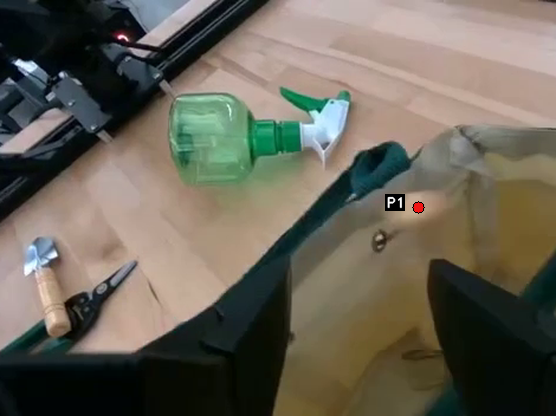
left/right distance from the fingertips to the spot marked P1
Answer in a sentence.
I need to move sideways to line up with the spot marked P1, and the move is 1.1 in to the right.

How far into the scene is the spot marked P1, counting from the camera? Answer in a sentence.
The camera depth at the spot marked P1 is 6.4 in.

